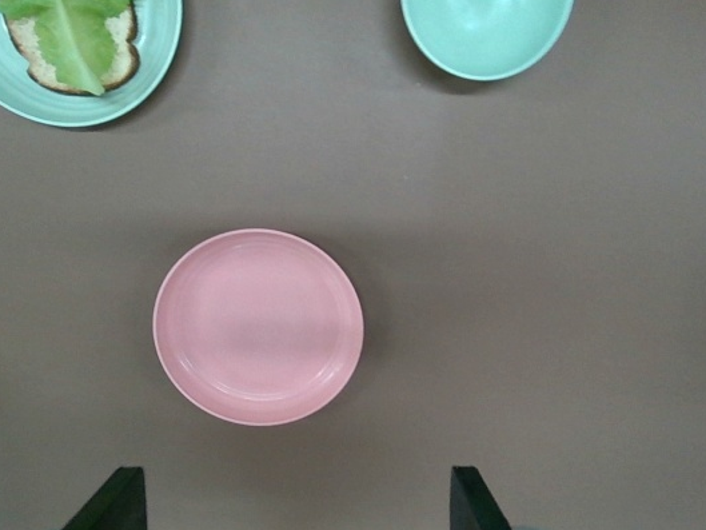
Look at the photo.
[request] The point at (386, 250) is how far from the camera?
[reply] 50.1 centimetres
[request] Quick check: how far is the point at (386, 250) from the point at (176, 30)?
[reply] 26.3 centimetres
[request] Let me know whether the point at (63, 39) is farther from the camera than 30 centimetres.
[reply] Yes
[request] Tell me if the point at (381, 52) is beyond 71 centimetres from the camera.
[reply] No
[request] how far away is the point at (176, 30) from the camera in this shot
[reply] 42.2 centimetres
